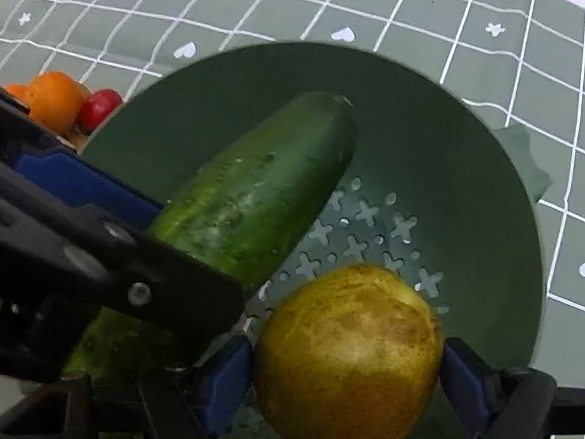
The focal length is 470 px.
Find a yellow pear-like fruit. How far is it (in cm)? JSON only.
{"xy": [349, 357], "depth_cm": 11.9}
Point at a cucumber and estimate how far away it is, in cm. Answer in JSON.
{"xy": [251, 203], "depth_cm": 12.5}
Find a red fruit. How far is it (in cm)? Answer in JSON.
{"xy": [103, 100], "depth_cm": 25.7}
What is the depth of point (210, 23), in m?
0.30
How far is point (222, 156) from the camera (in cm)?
13.4
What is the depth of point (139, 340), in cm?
11.2
